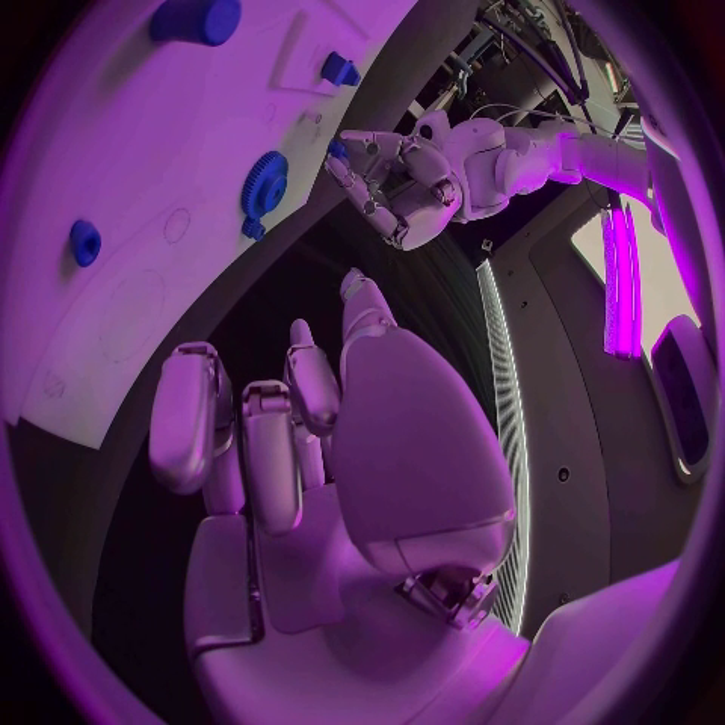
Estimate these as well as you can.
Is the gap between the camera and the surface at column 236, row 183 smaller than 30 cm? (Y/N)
Y

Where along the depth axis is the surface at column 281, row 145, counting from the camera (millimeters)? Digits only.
150

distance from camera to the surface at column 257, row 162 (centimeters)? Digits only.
13.6

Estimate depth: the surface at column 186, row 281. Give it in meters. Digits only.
0.140

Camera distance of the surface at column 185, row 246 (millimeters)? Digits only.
116

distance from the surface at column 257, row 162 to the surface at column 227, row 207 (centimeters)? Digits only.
4.3

